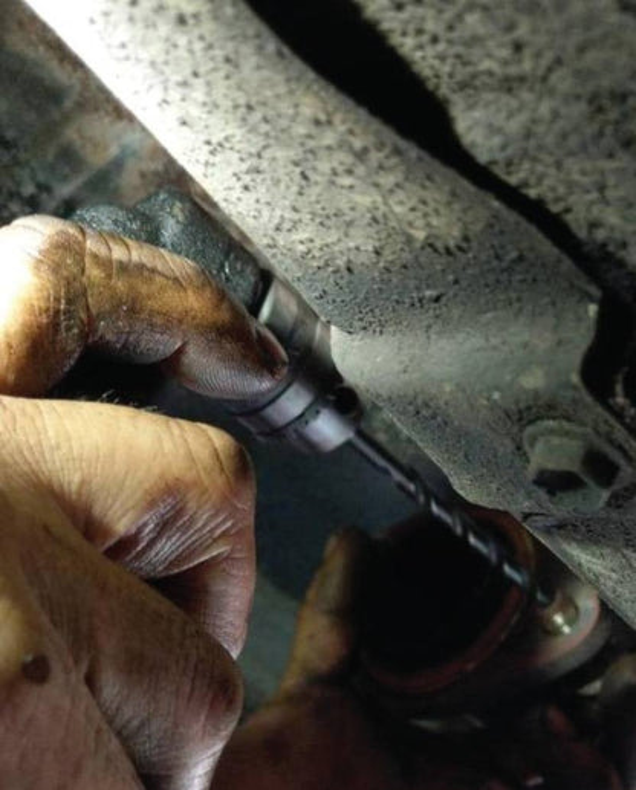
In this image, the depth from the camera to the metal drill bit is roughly 0.36 metres.
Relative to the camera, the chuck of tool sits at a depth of 0.29 metres.
